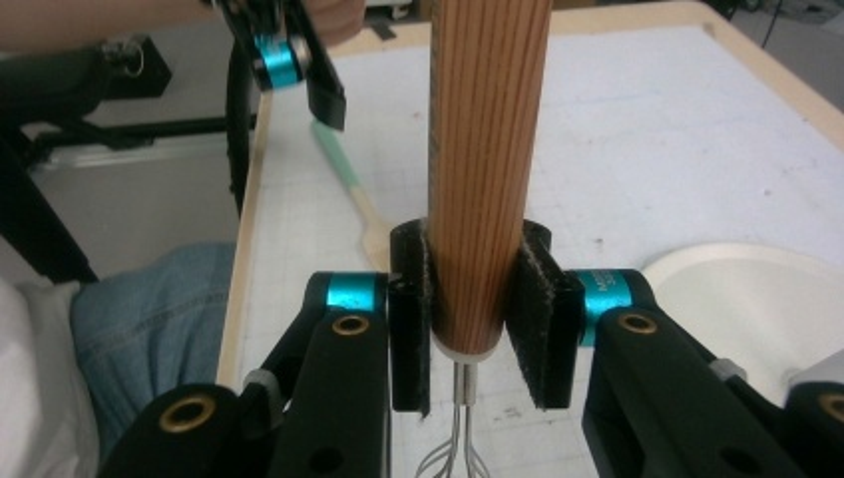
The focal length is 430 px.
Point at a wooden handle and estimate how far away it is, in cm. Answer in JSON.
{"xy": [490, 32], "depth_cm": 6.7}
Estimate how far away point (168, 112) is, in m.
1.510
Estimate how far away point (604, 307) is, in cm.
7.6
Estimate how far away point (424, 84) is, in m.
0.456
